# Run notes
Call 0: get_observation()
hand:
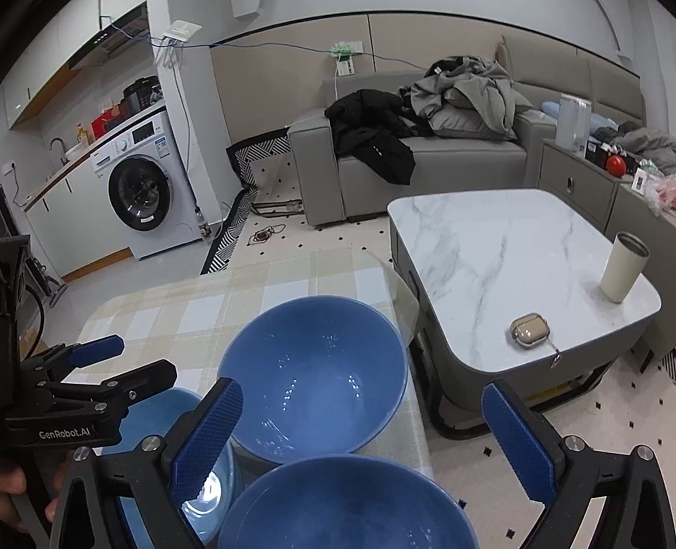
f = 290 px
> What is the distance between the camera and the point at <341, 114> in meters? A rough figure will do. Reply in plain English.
1.28 m from the camera.
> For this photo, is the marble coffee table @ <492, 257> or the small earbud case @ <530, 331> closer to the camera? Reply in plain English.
The small earbud case is nearer.
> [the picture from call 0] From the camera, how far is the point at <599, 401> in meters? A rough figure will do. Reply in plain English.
Approximately 0.56 m.
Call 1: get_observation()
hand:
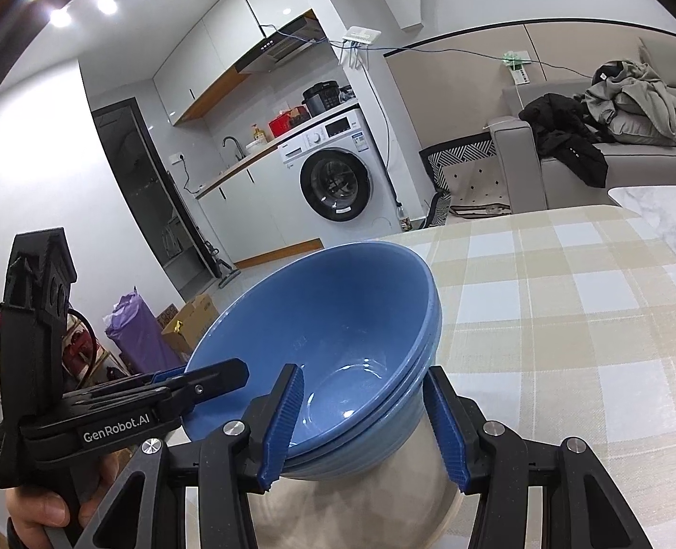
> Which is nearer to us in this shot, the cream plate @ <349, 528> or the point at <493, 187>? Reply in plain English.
Closer: the cream plate @ <349, 528>
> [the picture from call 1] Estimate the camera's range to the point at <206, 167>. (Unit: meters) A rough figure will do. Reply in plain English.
About 2.83 m.
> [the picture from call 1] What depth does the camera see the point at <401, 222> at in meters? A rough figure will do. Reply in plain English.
Its depth is about 1.86 m.
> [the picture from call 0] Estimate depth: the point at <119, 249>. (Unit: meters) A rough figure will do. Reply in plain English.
Its depth is about 1.83 m.
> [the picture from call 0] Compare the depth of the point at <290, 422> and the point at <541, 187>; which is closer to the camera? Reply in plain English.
I'd say the point at <290, 422>.
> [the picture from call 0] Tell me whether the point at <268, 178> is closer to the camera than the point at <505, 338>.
no
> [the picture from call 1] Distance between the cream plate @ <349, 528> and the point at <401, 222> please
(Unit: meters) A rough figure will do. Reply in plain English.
Just about 1.83 m.
